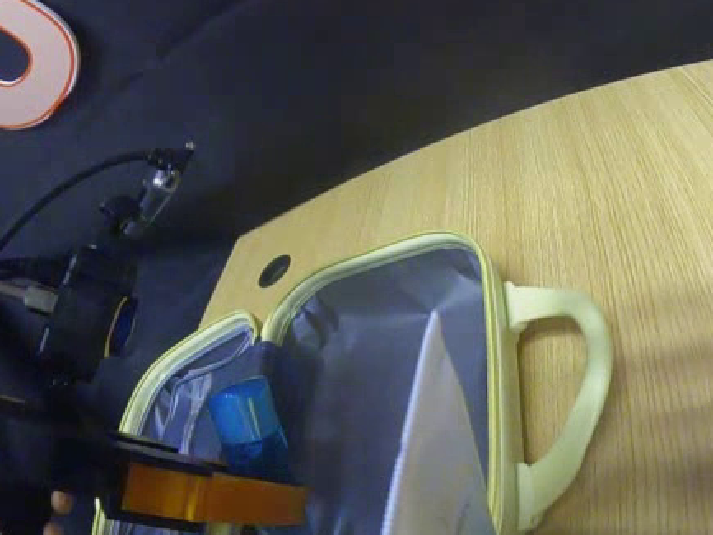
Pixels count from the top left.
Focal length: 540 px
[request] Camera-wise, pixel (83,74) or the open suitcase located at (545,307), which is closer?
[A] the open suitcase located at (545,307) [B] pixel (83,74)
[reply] A
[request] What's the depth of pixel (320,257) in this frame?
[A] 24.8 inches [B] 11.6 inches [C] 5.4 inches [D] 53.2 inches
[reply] A
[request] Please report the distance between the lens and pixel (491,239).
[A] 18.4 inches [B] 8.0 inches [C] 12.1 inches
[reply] A
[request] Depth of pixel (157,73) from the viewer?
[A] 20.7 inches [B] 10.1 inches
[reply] A
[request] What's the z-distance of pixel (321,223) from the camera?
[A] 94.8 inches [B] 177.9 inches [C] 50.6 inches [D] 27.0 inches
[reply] D
